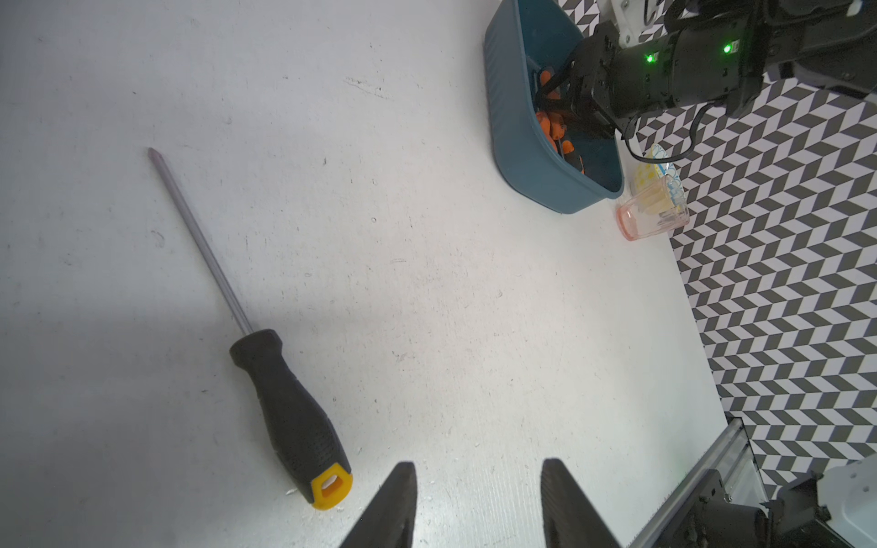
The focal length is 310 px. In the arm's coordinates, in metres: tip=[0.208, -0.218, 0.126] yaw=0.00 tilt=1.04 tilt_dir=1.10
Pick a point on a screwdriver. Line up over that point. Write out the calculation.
Screwdriver: pixel (309, 450)
Going straight down, the gripper lands at: (343, 446)
Offset right in the image ≈ -0.023 m
Offset up in the image ≈ 0.000 m
Image right, in the arm's axes = (cos(yaw), sin(yaw)) = (cos(0.00), sin(0.00)) = (1.000, 0.000)
Image up, in the arm's axes = (-sin(yaw), cos(yaw)) = (0.000, 1.000)
Move = offset right × image right + offset up × image up = -0.023 × (1.000, 0.000) + 0.000 × (0.000, 1.000) = (-0.023, 0.000) m
Target = tip + move = (0.208, -0.218) + (-0.023, 0.000) = (0.185, -0.218) m
Distance to move = √((-0.023)² + 0.000²) = 0.023 m
Lined up before moving (within 0.02 m)? 0.023 ≥ 0.02, so no
